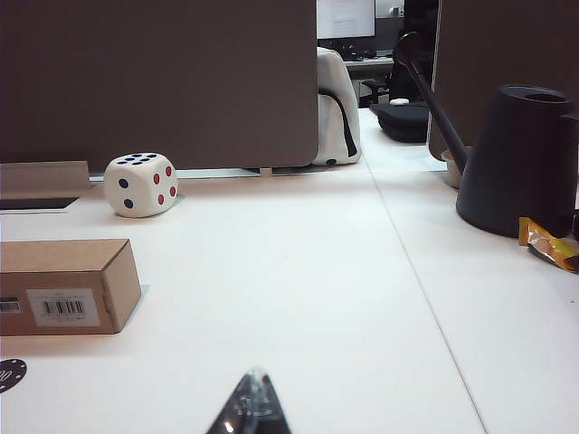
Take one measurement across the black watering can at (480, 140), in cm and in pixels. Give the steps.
Real span ~ 16.3 cm
Opposite edges: (456, 201), (504, 85)
Span in pixels = sqrt((504 - 456)**2 + (201 - 85)**2) = 126 px
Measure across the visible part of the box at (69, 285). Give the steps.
Real span ~ 8.9 cm
Opposite edges: (69, 241), (70, 334)
Span in pixels = sqrt((70 - 69)**2 + (334 - 241)**2) = 93 px
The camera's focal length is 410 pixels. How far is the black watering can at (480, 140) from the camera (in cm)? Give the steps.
Depth = focal length * real span / span in pixels = 410 * 16.3 / 126 = 53.0 cm
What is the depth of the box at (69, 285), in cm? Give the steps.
Depth = focal length * real span / span in pixels = 410 * 8.9 / 93 = 39.2 cm
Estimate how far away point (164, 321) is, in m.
0.394
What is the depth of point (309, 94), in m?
0.714
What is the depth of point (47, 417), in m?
0.298
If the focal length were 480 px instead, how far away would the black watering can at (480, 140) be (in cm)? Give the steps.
Depth = focal length * real span / span in pixels = 480 * 16.3 / 126 = 62.1 cm
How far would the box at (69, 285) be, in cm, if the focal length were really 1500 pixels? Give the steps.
Depth = focal length * real span / span in pixels = 1500 * 8.9 / 93 = 143.5 cm
